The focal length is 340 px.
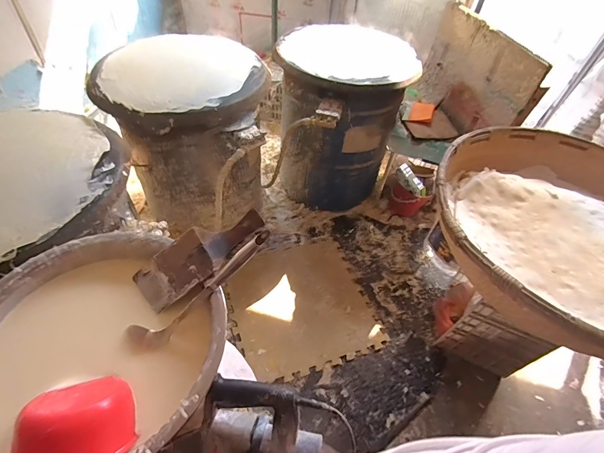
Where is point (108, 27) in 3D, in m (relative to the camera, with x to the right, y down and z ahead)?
(-1.037, -1.067, 1.825)

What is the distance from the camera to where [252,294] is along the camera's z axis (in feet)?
5.076

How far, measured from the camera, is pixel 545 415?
4.303ft

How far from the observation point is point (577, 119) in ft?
7.013

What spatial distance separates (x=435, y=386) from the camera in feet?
4.342

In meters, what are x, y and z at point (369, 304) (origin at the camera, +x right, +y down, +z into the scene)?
(0.309, 0.359, 1.559)

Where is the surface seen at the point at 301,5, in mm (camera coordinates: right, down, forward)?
(-1, -1430, 2206)

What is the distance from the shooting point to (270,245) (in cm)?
182.9

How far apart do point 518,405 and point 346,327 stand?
714 mm

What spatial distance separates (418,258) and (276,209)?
802 millimetres

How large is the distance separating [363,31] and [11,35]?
152.8 cm

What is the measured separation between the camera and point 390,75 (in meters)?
1.430

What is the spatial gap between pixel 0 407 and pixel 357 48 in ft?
5.558

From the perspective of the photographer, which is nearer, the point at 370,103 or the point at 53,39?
the point at 370,103

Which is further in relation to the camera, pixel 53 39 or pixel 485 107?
pixel 53 39

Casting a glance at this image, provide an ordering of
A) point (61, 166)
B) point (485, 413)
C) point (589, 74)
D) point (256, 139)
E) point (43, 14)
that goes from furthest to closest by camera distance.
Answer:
point (589, 74), point (43, 14), point (485, 413), point (256, 139), point (61, 166)

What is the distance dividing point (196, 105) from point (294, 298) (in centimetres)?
89.5

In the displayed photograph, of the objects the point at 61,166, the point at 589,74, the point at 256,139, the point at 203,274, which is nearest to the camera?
the point at 203,274

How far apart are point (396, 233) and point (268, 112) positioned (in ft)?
3.956

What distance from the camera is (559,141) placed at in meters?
1.223

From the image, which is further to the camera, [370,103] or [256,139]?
[370,103]

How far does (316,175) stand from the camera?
1.765 m

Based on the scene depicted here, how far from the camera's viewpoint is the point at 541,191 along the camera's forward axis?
1.143 meters
